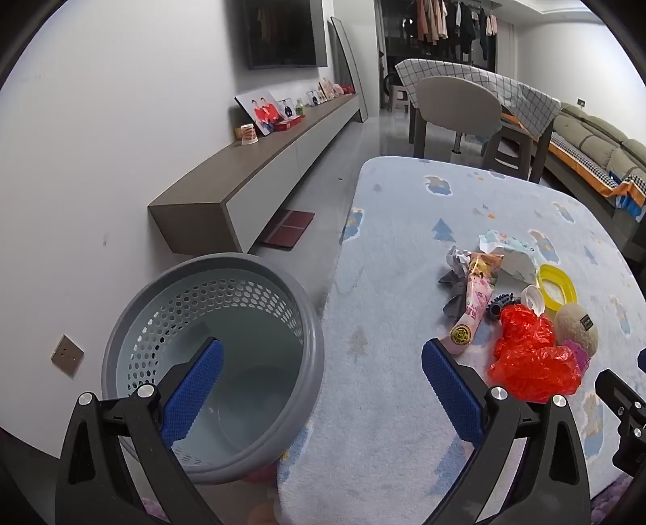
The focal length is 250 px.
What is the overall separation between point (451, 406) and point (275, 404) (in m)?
0.370

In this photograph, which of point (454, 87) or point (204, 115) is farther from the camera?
point (204, 115)

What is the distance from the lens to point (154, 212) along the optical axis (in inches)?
24.87

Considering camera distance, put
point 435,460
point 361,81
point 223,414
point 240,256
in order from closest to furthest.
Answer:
point 435,460, point 240,256, point 223,414, point 361,81

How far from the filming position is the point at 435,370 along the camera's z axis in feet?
0.298

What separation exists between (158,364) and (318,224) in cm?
91.8

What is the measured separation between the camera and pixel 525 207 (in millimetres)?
373

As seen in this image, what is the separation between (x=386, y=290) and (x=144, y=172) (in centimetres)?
77.6

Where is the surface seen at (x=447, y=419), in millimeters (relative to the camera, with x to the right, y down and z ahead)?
(103, 124, 160)

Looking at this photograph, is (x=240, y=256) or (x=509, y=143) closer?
(x=240, y=256)

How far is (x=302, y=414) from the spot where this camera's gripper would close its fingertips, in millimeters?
83

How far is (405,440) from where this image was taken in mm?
154

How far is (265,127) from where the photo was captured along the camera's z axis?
0.979 metres

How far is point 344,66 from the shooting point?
222.3cm

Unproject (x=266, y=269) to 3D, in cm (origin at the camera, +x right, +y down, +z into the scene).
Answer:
(-6.3, -0.1, 27.0)

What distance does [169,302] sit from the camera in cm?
29.5

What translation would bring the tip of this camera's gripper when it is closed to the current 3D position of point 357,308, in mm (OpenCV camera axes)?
(35, 4, 119)

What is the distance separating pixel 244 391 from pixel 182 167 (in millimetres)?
775

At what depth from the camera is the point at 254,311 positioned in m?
0.343

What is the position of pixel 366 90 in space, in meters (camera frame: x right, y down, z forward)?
(0.566, -2.384, 2.613)

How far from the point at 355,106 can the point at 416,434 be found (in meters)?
2.811

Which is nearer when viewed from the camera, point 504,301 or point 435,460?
point 435,460

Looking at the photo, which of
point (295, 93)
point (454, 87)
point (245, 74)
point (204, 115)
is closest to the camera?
point (454, 87)

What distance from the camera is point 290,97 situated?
55.58 inches

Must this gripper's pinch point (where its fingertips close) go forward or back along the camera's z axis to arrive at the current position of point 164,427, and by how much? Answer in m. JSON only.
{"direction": "back", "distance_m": 0.078}

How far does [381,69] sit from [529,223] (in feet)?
12.610

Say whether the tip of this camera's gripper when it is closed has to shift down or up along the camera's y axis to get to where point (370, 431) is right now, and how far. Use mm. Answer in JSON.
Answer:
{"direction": "down", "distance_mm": 92}
